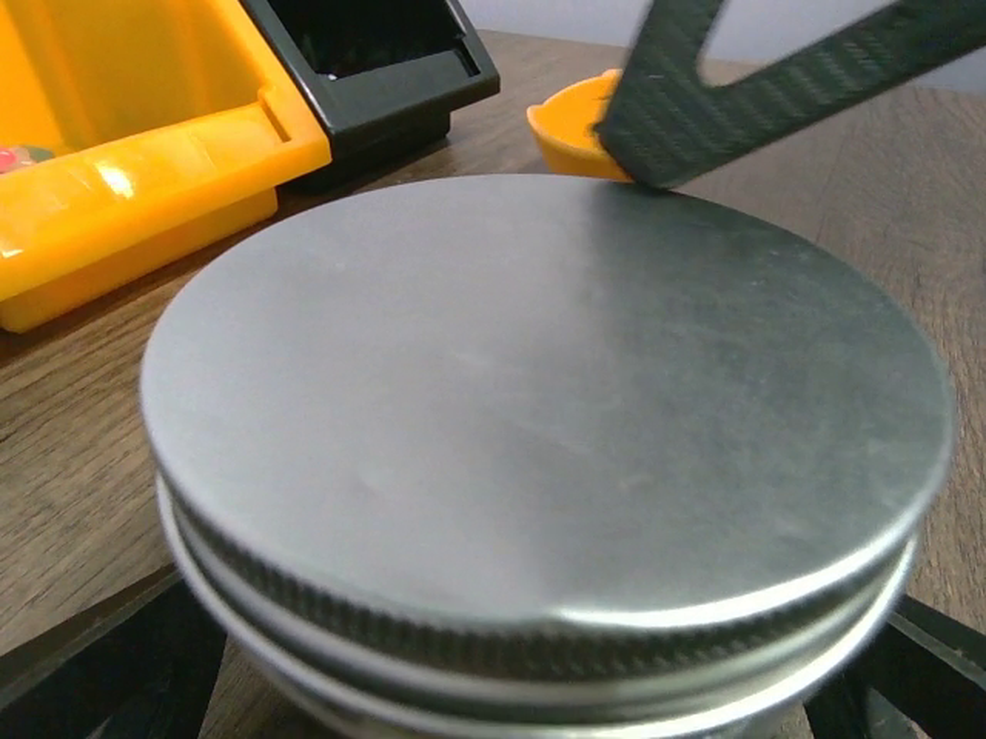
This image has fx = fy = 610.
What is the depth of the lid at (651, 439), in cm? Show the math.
True size ≈ 7.5 cm
Opposite edges: (143, 368), (943, 480)
Apparent size = √((943 − 143)² + (480 − 368)²) = 808 px
Depth = focal length × true size ÷ apparent size = 610 × 7.5 ÷ 808 = 5.7 cm
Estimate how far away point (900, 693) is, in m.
0.068
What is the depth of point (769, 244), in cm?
8.1
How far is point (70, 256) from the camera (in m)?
0.161
